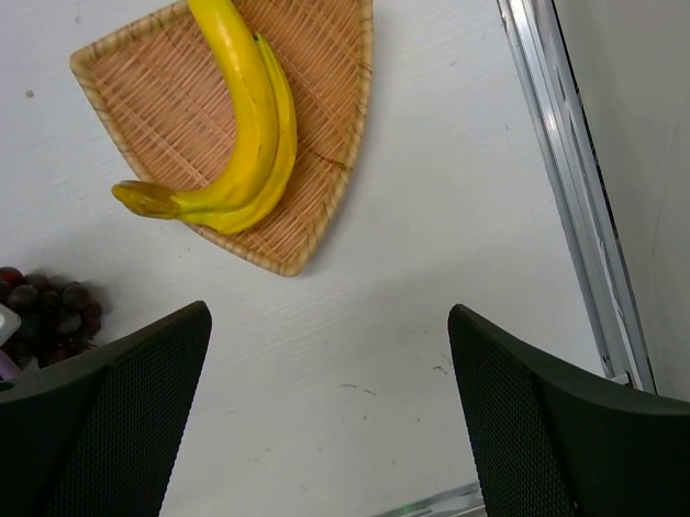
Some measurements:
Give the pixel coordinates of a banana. <242, 126>
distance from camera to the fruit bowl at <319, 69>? It's about 32.9 centimeters away.
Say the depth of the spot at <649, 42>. Looks like 29.1 centimeters.
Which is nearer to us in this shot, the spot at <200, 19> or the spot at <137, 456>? The spot at <137, 456> is closer.
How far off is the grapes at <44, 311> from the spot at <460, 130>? I'd say 36.8 centimeters.
